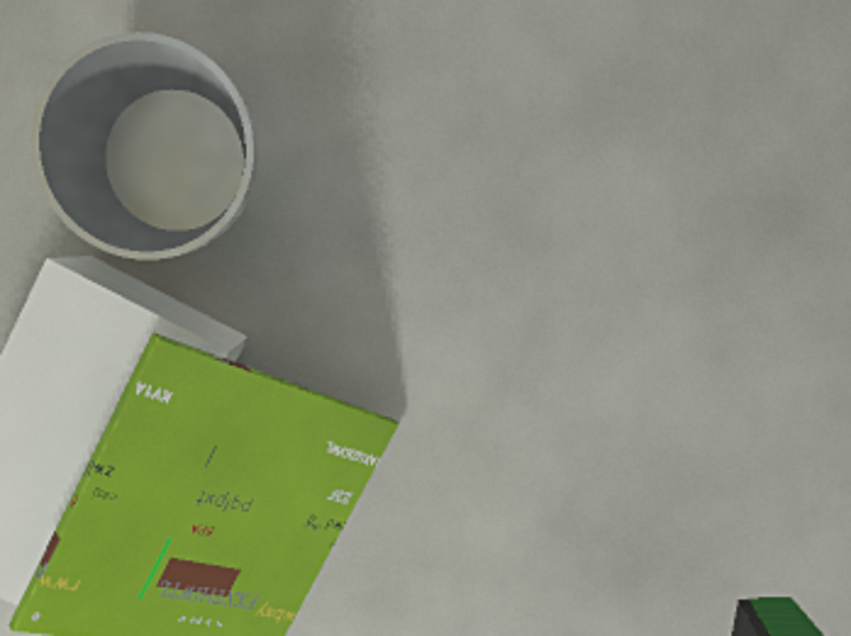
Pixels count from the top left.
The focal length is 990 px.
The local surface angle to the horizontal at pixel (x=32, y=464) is 0 degrees.
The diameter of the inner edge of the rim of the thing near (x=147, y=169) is 5.3 centimetres.
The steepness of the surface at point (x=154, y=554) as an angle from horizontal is 39 degrees.
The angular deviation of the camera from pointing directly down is 5 degrees.
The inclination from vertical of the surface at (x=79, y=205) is 5 degrees.
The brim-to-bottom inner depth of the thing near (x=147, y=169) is 4.2 centimetres.
